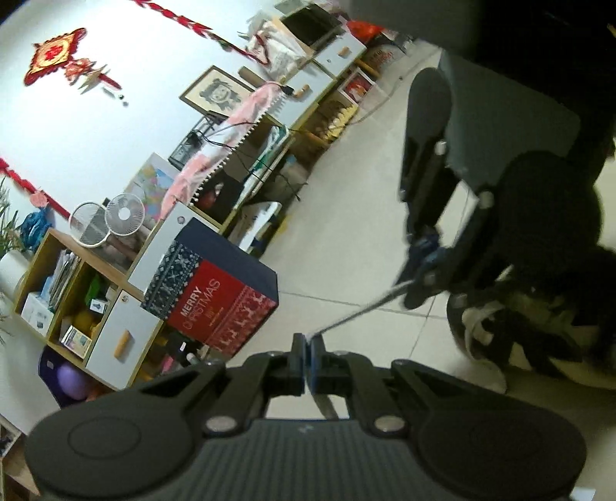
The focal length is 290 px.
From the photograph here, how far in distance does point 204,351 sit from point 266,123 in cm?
100.9

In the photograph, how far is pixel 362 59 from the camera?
1457mm

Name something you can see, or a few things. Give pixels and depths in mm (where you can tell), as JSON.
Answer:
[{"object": "open wooden shelf cubby", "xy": [58, 293], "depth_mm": 778}, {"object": "black-and-white sneaker", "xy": [512, 328]}, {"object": "shoe", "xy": [535, 332]}, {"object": "taut grey shoelace", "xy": [362, 309]}, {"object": "tiled floor", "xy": [347, 200], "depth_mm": 734}]

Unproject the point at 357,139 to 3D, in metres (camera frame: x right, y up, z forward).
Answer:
(0.199, 0.503, 1.007)

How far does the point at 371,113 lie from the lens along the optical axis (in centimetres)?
109.1

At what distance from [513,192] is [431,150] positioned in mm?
59

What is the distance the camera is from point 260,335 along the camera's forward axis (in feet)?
2.254

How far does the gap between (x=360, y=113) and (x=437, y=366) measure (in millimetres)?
1335

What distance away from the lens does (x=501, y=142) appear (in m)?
0.079

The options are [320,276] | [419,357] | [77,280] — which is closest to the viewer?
[419,357]

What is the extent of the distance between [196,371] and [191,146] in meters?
1.447

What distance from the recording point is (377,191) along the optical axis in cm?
61.3

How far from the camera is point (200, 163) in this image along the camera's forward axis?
3.413ft

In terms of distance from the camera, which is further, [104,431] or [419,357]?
[419,357]

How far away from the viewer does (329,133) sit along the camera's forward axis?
133.4cm

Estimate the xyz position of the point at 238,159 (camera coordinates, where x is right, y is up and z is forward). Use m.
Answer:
(-0.283, 0.473, 1.134)

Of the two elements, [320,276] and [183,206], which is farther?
[183,206]

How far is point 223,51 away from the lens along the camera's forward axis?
1.314 m
